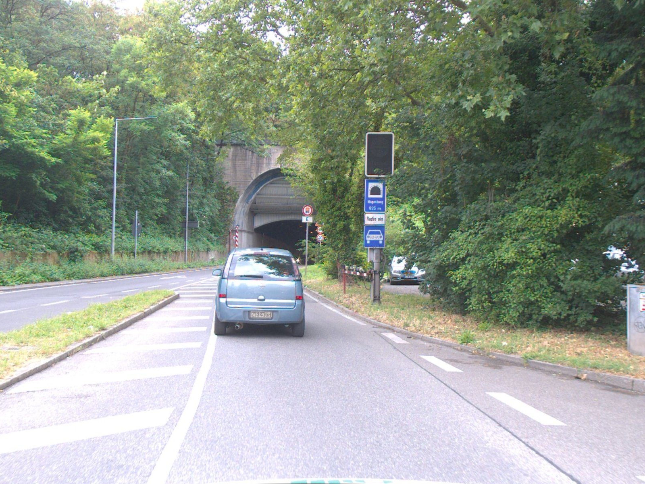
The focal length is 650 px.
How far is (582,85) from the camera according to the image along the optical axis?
11967 mm

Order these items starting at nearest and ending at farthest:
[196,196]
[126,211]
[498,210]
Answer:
[498,210] → [126,211] → [196,196]

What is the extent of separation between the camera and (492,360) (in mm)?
10476

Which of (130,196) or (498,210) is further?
(130,196)

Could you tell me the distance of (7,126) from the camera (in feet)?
86.4

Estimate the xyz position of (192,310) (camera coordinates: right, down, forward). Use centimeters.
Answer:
(-332, 168, 1658)

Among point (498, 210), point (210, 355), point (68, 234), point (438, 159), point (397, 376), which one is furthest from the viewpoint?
point (68, 234)

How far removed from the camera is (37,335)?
988cm

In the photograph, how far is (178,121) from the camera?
141 ft

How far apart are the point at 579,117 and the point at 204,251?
50.6 metres

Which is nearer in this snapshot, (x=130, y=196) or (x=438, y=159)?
(x=438, y=159)

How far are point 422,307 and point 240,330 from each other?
22.5ft

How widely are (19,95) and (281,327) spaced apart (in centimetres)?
2109

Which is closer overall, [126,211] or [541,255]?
[541,255]

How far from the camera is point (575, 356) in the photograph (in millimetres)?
9848

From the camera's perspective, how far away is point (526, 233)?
12384mm

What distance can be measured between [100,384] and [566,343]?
713 centimetres

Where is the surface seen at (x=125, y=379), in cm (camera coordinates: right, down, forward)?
(-232, 154, 761)

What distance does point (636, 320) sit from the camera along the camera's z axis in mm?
9948

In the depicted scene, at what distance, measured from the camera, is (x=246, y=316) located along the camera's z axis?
11060 mm

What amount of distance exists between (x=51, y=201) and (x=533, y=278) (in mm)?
23436

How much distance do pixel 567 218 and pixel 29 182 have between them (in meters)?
24.3

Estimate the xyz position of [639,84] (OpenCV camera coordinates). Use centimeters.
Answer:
(528, -250, 1095)
